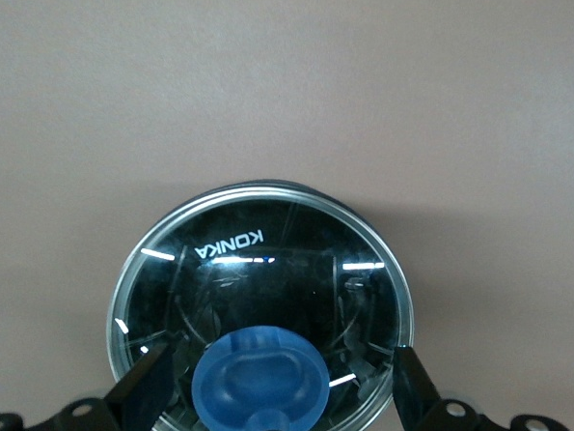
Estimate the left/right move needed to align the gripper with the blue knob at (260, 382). Left: 1.0 centimeters.
